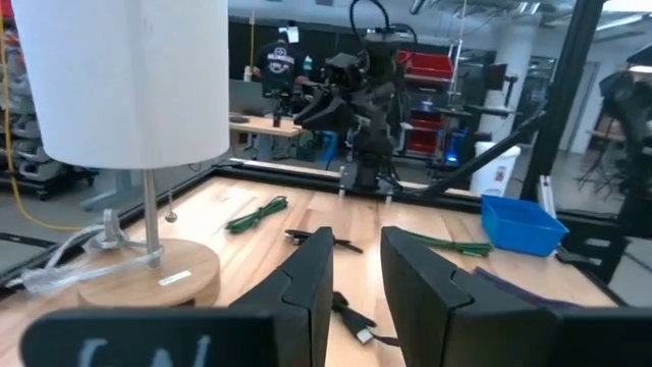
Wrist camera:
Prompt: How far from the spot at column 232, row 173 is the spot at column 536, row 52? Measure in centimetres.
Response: around 479.2 centimetres

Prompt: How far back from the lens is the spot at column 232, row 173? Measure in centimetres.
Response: around 80.0 centimetres

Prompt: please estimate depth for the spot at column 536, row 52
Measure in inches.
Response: around 165.8 inches

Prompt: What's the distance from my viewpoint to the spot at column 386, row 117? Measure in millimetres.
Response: around 658 millimetres

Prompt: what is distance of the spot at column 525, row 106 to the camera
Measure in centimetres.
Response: around 428.1 centimetres

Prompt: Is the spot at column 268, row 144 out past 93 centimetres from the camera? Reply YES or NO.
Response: YES

